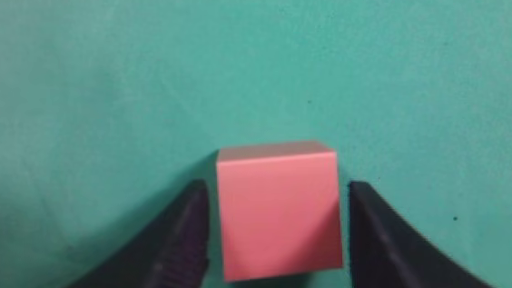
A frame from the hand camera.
| the pink-topped cube block depth value | 5 inches |
